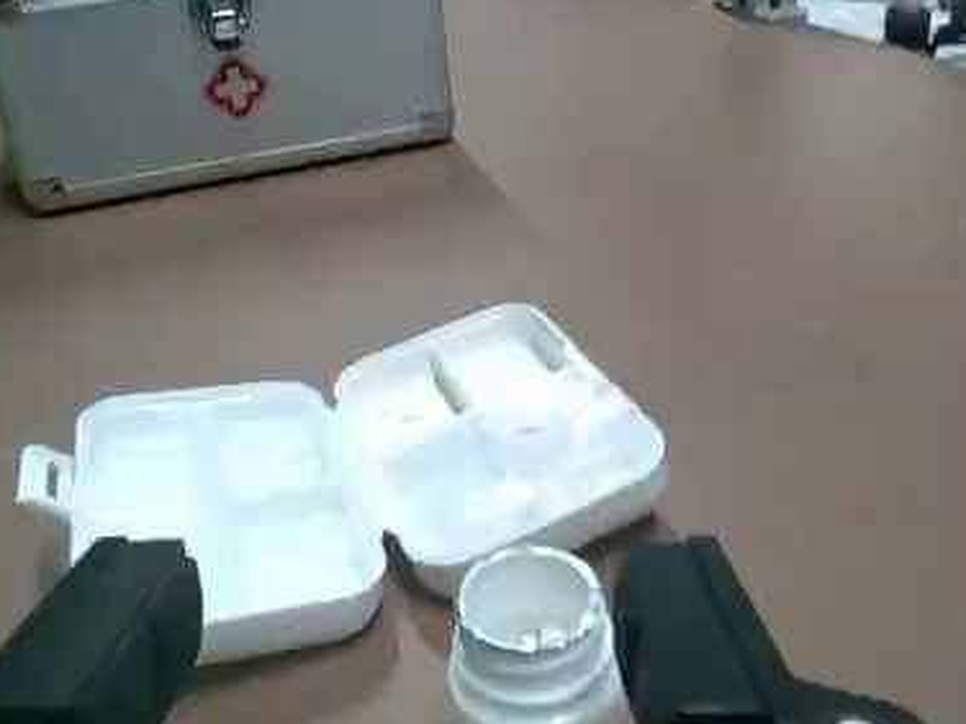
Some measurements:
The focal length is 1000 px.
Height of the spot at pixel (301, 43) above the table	7.5 centimetres
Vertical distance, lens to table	18.6 centimetres
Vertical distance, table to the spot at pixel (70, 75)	7.7 centimetres
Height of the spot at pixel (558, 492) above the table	2.2 centimetres
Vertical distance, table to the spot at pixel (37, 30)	10.3 centimetres
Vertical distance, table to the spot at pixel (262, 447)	1.6 centimetres
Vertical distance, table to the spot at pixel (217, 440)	1.7 centimetres
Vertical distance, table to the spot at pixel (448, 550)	1.7 centimetres
